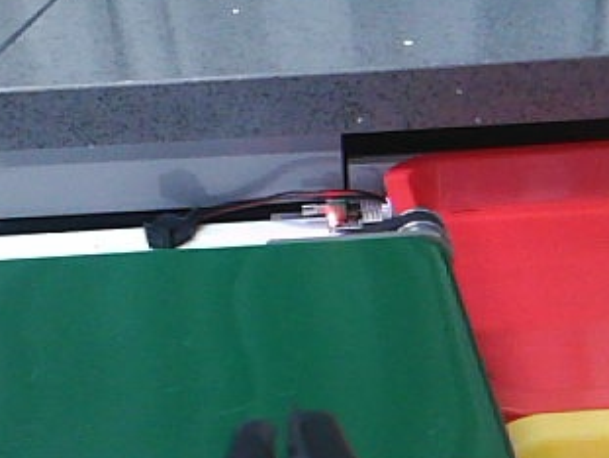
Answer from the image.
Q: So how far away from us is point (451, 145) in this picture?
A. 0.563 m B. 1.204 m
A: A
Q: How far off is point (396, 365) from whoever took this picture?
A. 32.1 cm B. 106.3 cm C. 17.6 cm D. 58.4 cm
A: A
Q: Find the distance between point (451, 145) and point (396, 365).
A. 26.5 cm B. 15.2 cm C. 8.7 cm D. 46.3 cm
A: A
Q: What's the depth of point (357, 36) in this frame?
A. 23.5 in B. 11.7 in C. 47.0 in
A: A
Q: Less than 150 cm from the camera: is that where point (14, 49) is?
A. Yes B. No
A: A
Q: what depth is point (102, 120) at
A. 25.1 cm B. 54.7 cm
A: B
